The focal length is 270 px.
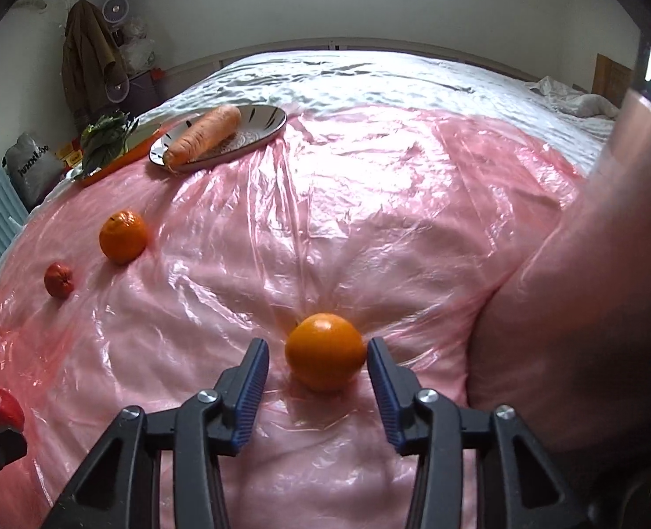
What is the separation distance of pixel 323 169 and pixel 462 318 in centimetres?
16.1

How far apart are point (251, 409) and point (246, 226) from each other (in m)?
0.128

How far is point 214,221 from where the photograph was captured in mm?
187

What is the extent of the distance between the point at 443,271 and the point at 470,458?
110 mm

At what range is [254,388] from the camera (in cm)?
9.1

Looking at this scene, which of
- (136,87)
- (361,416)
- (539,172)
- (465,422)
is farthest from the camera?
(136,87)

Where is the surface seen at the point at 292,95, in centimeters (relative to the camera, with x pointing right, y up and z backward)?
(-5.4, 29.3, -40.1)

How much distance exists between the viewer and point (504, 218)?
0.583 feet

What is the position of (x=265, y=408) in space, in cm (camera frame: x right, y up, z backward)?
(-2.7, -6.5, -10.8)

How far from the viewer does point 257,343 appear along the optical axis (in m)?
0.110

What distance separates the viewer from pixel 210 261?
162mm

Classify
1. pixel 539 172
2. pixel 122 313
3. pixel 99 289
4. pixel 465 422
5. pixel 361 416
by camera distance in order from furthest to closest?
pixel 539 172
pixel 99 289
pixel 122 313
pixel 361 416
pixel 465 422

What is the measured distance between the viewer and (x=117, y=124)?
299 millimetres

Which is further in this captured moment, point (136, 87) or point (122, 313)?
point (136, 87)

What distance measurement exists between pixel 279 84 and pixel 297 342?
58.4 cm

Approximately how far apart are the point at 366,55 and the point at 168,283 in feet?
3.568

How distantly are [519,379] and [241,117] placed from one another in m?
0.449

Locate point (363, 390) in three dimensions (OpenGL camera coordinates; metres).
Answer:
(0.018, -0.058, -0.116)

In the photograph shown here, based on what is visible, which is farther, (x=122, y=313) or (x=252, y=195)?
(x=252, y=195)

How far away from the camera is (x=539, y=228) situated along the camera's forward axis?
172 mm

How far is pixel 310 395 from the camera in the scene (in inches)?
4.48

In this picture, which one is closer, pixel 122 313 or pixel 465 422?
pixel 465 422

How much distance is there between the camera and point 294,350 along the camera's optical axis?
4.31 inches
